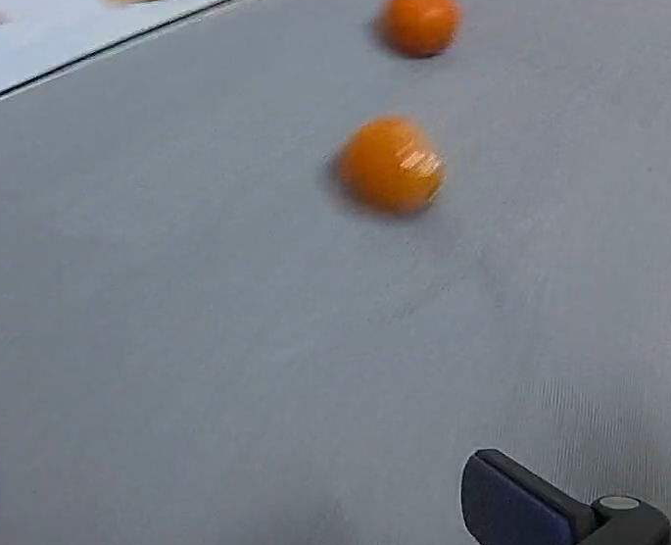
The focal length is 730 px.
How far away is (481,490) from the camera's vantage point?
134mm

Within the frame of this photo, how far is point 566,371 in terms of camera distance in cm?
24.8

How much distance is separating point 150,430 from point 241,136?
0.14m

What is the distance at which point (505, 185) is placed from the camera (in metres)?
0.30

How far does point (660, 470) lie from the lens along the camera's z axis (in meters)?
0.23

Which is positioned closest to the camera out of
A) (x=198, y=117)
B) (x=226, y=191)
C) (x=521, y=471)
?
(x=521, y=471)

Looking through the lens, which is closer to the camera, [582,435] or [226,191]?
[582,435]

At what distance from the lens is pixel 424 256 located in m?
0.28

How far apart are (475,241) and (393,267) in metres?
0.04

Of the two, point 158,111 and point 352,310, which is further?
point 158,111

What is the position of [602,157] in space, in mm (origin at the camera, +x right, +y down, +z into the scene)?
(122, -51, 311)

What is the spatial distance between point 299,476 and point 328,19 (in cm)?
24.3

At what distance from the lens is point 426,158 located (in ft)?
0.93

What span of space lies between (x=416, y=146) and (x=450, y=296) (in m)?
0.06

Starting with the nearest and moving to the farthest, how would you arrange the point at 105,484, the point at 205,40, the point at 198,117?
the point at 105,484, the point at 198,117, the point at 205,40

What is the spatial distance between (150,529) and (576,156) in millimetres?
233

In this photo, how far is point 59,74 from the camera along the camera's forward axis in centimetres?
34.1

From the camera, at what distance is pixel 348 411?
0.24m

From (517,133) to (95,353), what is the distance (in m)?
0.20

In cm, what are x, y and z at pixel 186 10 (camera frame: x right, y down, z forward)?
(-7.8, -14.2, 37.1)

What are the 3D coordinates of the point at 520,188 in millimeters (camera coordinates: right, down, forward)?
(78, -35, 299)

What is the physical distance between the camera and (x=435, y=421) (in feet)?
0.78

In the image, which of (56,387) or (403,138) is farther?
(403,138)
